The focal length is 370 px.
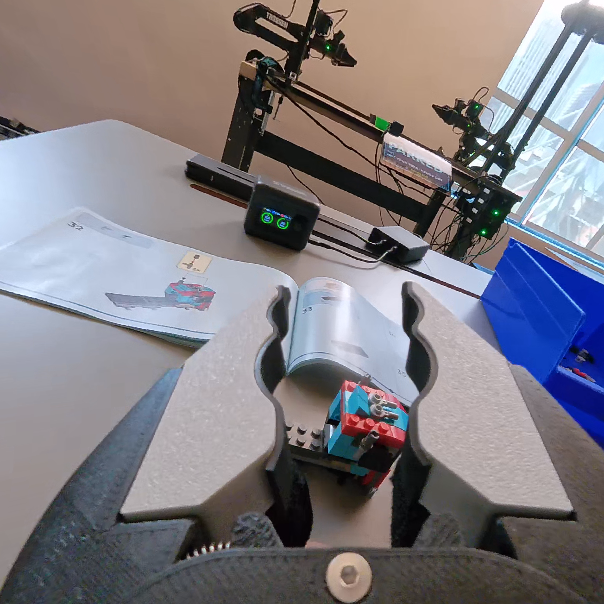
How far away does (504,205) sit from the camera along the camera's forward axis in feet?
4.612

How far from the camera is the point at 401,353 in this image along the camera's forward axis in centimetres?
33.0

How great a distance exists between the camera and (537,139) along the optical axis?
102.28 inches

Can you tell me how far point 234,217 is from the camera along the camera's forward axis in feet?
1.542

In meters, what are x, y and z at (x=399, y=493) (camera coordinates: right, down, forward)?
(0.057, 0.110, 0.201)

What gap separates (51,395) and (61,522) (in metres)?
0.149

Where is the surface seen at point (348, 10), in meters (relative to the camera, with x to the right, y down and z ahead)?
(0.283, -1.627, 2.196)

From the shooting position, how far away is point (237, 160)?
1679 millimetres

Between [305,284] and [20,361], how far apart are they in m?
0.216

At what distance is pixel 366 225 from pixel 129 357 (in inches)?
20.92

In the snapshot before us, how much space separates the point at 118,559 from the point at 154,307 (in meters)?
0.224

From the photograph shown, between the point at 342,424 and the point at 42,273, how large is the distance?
8.42 inches

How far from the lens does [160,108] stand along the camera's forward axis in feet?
8.144

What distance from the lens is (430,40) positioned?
7.337 ft

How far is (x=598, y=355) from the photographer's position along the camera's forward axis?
508 mm

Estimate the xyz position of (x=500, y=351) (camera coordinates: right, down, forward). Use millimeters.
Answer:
(245, 61, 424)

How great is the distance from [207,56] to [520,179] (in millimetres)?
2291

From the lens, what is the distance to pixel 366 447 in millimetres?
168
